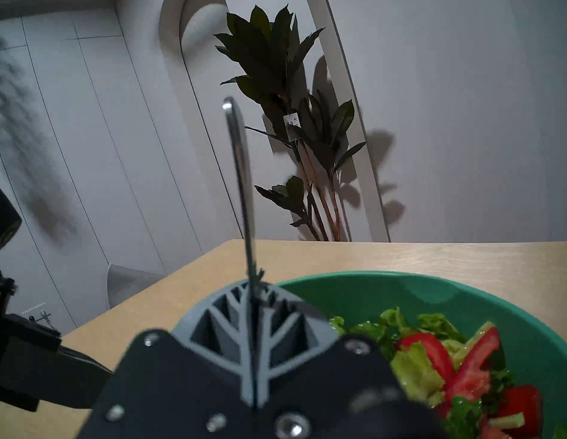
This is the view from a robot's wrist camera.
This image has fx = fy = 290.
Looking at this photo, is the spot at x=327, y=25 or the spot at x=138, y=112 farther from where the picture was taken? the spot at x=138, y=112
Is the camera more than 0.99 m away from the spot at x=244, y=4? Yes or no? yes
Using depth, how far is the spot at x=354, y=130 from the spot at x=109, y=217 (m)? 1.86 m
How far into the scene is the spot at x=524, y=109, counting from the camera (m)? 1.05 m
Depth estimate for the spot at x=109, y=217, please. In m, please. 2.09 m
